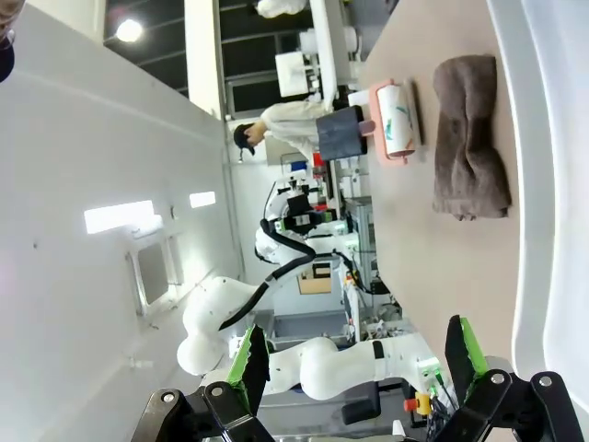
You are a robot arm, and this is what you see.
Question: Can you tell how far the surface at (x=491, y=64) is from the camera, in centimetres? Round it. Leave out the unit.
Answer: 24

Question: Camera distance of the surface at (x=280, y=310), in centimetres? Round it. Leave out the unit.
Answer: 533

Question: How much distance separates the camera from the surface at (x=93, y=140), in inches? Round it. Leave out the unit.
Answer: 85

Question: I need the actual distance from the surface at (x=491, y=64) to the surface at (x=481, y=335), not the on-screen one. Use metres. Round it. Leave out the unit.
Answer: 0.29

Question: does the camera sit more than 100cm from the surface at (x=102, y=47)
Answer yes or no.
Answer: yes

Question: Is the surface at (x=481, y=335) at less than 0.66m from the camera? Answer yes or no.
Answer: yes

